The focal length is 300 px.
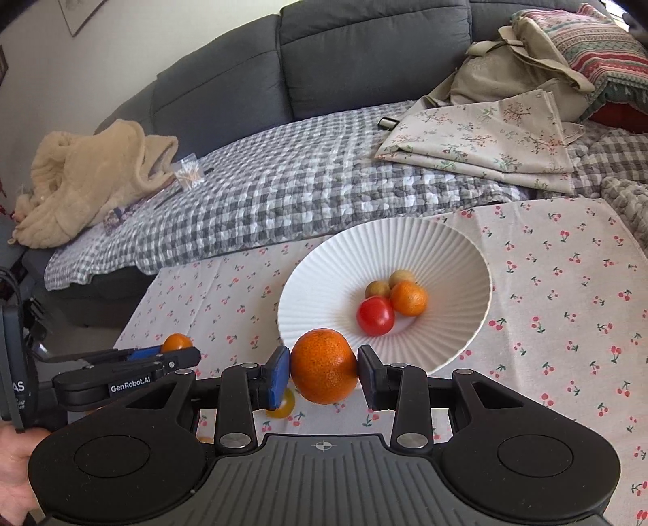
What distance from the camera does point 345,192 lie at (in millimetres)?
435

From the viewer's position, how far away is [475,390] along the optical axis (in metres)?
0.08

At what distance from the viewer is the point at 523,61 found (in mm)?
383

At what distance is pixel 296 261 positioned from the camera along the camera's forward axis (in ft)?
1.40

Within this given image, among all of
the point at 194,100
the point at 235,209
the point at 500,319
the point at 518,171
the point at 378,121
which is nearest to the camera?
the point at 500,319

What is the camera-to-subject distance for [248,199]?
0.50 meters

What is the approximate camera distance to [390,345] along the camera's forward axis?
272 millimetres

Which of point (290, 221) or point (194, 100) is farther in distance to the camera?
point (194, 100)

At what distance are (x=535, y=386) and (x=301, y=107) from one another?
913 mm

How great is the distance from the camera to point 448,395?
0.08 meters

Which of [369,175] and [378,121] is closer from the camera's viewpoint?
[369,175]

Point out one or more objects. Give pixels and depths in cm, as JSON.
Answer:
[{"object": "mandarin", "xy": [322, 365], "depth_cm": 12.8}, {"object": "white plate", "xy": [445, 251], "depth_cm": 30.6}]

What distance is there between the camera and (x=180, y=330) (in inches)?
16.36

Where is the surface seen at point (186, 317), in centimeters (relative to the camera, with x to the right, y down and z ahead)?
(-21.5, 5.8, 43.3)

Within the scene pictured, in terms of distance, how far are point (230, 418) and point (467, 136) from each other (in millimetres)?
509

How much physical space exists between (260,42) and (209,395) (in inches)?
41.91

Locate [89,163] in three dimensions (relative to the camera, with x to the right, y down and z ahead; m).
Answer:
(-0.940, -0.465, 0.866)

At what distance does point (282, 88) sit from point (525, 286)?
0.90 metres
